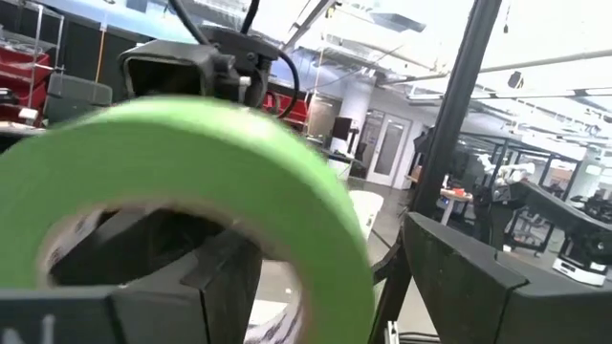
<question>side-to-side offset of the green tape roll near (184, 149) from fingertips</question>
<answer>Left 3.9 centimetres</answer>
